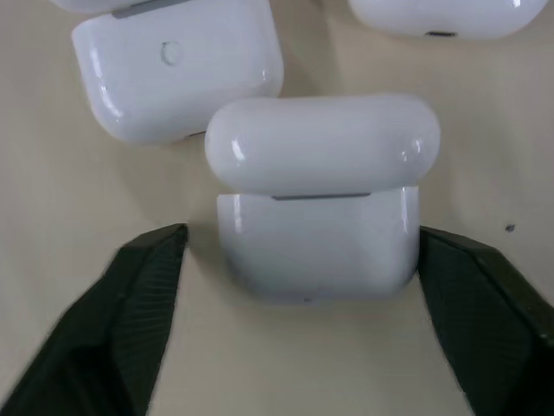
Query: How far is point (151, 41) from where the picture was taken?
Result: 8.7 centimetres
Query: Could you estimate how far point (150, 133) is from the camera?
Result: 9.1 centimetres
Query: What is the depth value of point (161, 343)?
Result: 7.9 centimetres
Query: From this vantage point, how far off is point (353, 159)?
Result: 7.7 centimetres
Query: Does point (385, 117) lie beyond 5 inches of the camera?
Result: no
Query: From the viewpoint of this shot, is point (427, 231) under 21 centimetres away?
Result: yes
